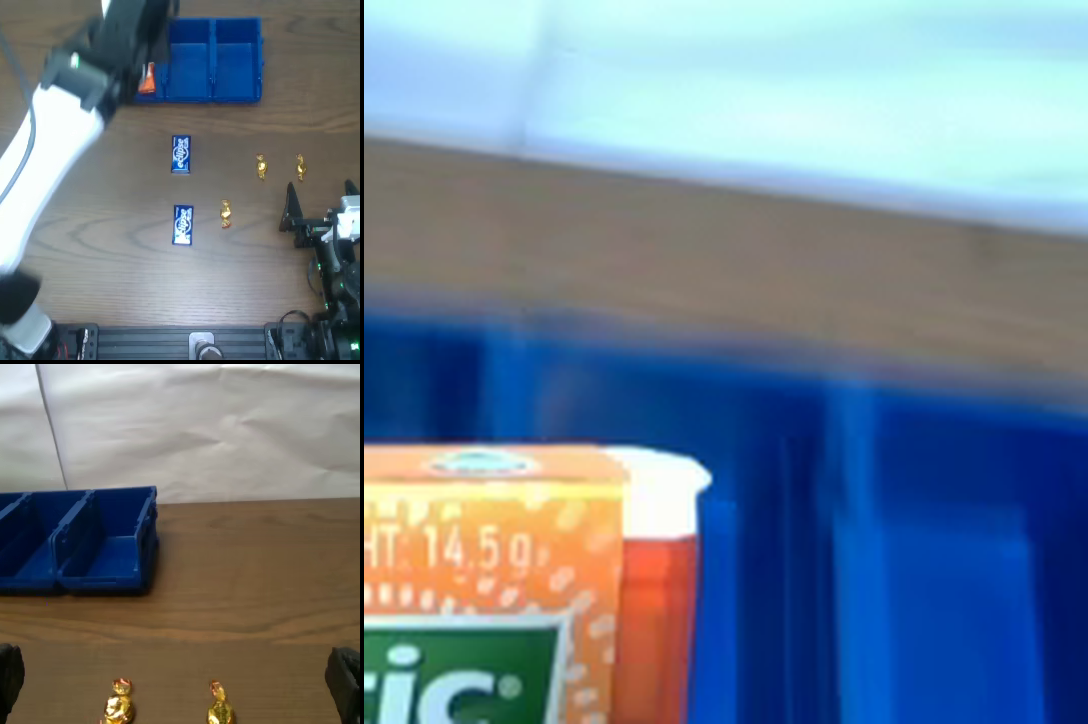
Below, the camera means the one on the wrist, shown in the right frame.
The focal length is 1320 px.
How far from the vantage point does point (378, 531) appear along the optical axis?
2.81 inches

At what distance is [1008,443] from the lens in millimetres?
436

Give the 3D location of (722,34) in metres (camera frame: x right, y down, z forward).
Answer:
(-0.003, -0.106, 0.443)

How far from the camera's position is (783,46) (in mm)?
450

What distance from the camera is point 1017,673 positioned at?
0.456m

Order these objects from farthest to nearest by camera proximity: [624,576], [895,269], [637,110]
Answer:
[895,269] → [637,110] → [624,576]

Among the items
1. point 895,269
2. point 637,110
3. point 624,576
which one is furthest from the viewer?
point 895,269

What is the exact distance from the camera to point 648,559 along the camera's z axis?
76 millimetres

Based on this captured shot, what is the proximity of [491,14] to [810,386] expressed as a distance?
15.9 cm

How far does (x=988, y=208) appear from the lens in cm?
54.3

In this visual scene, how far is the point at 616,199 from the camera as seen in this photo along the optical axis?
52.0cm

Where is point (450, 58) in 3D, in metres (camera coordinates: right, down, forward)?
(-0.094, -0.105, 0.449)

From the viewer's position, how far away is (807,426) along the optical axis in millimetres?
414

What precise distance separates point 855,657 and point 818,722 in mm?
20

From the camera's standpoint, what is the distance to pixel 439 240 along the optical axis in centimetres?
48.3

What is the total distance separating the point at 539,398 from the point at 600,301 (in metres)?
0.116

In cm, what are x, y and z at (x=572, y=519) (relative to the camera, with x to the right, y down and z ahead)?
(-0.9, 0.9, 7.5)

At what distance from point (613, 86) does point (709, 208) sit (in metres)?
0.084

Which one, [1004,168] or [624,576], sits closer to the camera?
[624,576]

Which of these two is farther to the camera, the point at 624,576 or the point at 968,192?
the point at 968,192

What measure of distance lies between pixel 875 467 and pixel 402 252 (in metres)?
0.183

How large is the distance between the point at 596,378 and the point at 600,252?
122mm

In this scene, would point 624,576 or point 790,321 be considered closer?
point 624,576
